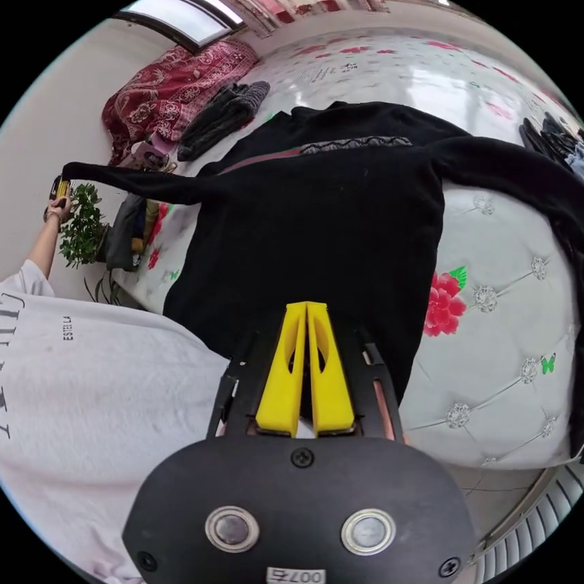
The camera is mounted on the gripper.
range to the spot at pixel (335, 287) ... 0.290 meters.
camera range to the spot at pixel (237, 294) ... 0.377 meters.
spatial distance the spot at pixel (328, 209) to the spot at pixel (367, 163) ... 0.127 meters.
the spot at pixel (404, 241) range from camera ... 0.256 meters.
distant one of the spot at pixel (132, 239), the spot at pixel (328, 209) ... The spot at pixel (132, 239).
the spot at pixel (367, 163) camera range ... 0.310 meters.
the spot at pixel (457, 311) depth value ... 0.213 meters.
Euclidean distance the spot at pixel (132, 239) to the spot at pixel (404, 241) ... 0.955 meters.
